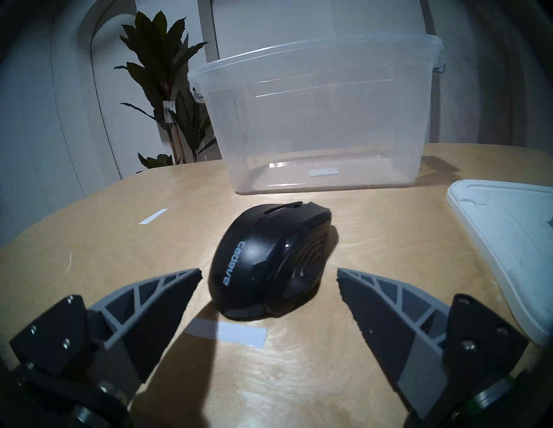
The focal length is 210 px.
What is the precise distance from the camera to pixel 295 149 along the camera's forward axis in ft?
0.806

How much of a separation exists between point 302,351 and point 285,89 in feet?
0.748

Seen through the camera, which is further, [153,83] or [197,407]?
[153,83]

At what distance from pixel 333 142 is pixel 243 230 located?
0.552ft

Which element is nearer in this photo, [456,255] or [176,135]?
[456,255]

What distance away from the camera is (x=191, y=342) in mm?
101

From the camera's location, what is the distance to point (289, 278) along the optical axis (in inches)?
4.11

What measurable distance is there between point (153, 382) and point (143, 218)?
237mm

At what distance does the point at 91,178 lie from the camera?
1861 millimetres

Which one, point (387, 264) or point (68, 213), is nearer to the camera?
point (387, 264)

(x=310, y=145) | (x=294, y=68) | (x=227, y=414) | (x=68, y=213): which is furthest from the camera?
(x=68, y=213)

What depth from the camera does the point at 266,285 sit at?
3.91 inches

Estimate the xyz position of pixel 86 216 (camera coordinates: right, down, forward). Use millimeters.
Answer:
(-331, 6, 326)

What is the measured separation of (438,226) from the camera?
0.159 meters

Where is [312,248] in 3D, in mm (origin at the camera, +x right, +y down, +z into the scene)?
(22, 20, 119)

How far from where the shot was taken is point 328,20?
1108 mm

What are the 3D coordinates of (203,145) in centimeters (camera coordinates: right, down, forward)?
(-48.2, -46.2, 141.4)

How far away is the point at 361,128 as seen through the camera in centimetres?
21.8

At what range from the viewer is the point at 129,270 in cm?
16.7

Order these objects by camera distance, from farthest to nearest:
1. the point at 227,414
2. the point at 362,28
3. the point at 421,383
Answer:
the point at 362,28, the point at 227,414, the point at 421,383

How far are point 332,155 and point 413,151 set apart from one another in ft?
0.295

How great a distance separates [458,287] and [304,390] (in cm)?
10.2

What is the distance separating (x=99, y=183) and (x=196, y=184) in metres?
2.174
